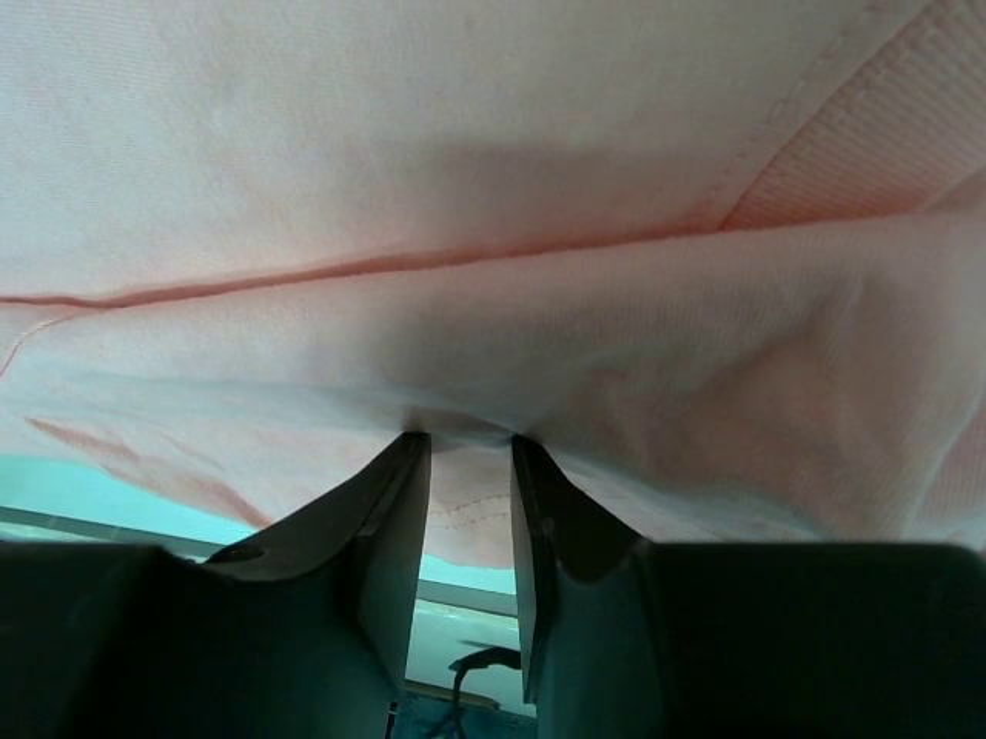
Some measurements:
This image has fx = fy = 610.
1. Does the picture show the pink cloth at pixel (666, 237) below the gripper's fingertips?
no
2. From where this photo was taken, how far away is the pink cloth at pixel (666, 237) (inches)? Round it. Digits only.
3
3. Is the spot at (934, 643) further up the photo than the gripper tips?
no
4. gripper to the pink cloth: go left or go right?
right
